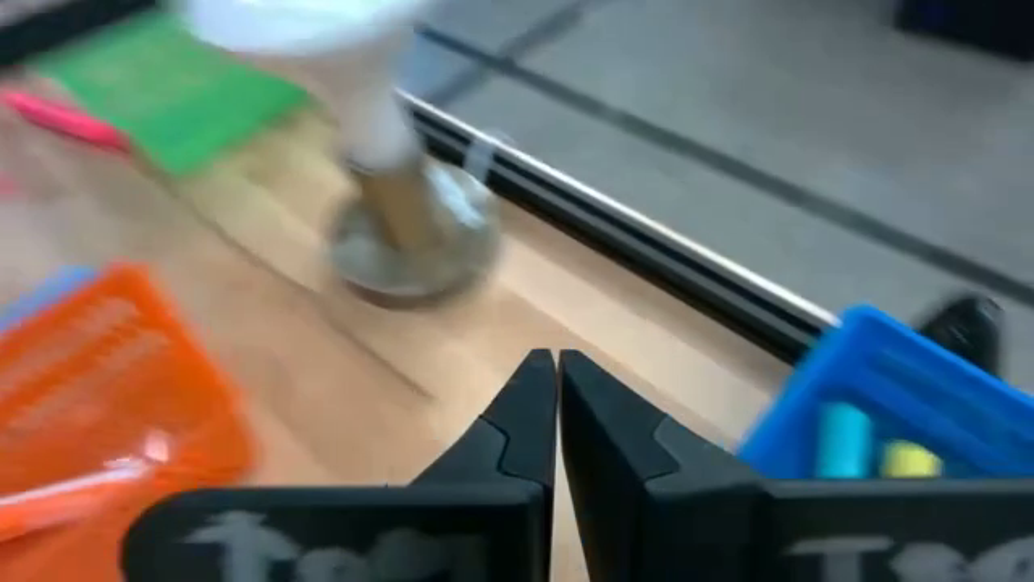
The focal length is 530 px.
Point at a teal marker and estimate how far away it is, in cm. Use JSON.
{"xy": [845, 425], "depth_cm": 22.4}
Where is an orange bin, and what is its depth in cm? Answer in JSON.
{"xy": [123, 434], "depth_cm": 25.7}
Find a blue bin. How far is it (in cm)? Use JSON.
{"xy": [934, 403], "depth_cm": 21.1}
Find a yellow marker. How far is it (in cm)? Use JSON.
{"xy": [910, 461], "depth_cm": 21.3}
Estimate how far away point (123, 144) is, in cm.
39.3
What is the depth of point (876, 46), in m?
1.914
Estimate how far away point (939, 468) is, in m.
0.218
